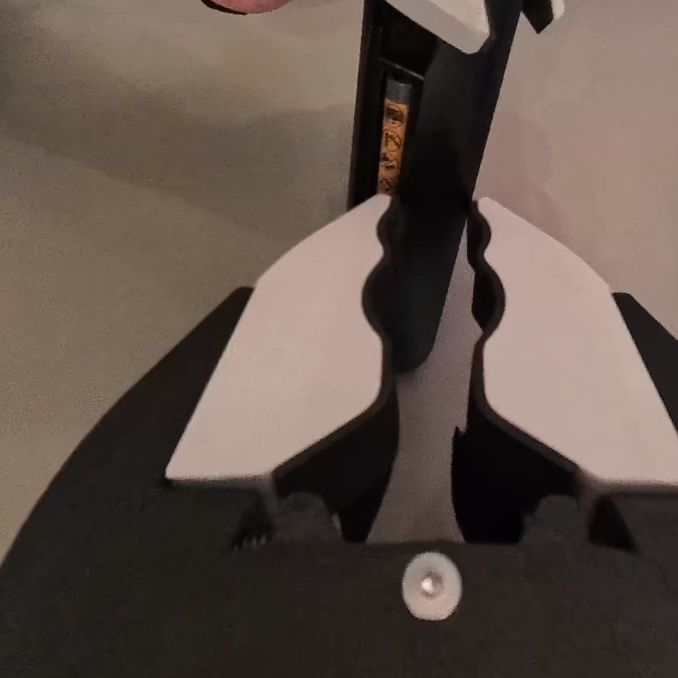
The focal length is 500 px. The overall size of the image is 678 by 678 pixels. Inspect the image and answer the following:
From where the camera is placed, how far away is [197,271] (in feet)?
0.742

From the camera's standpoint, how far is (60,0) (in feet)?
0.939

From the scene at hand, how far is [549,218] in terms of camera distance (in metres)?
0.198

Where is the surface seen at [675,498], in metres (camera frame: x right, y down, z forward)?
(0.042, 0.019, 0.060)

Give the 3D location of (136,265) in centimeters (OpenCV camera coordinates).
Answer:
(-8.4, -3.6, 23.3)

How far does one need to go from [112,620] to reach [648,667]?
4.9 centimetres

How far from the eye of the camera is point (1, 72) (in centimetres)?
27.8

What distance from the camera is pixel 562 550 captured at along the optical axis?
2.13 inches

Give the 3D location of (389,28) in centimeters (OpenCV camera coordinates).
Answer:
(1.2, -7.2, 10.3)

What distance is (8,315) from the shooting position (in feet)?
0.782

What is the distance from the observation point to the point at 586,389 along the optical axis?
7.2cm

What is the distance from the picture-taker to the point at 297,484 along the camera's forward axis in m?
0.071

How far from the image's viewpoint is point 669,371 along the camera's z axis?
0.072m
